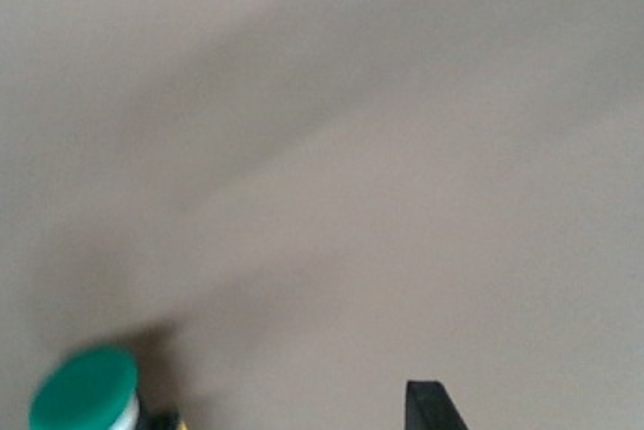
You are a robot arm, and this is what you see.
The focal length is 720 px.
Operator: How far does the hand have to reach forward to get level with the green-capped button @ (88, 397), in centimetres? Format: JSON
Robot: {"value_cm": 6.5}
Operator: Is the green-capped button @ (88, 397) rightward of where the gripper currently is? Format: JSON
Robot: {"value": false}
